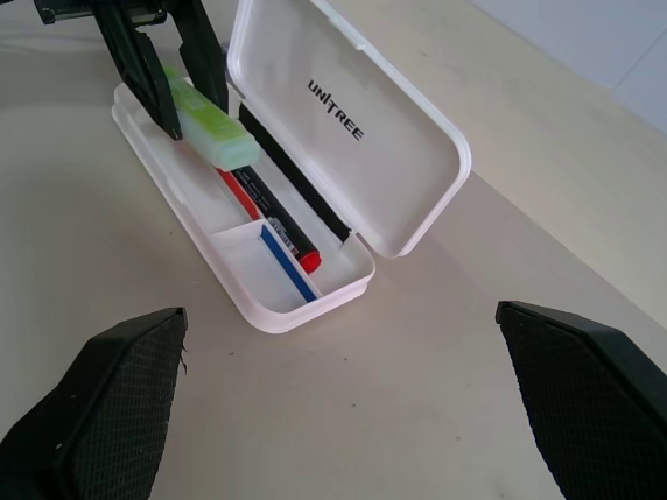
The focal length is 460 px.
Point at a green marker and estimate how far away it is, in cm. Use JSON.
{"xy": [216, 134], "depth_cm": 24.1}
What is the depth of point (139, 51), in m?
0.236
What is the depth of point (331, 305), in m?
0.267
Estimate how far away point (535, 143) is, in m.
0.466
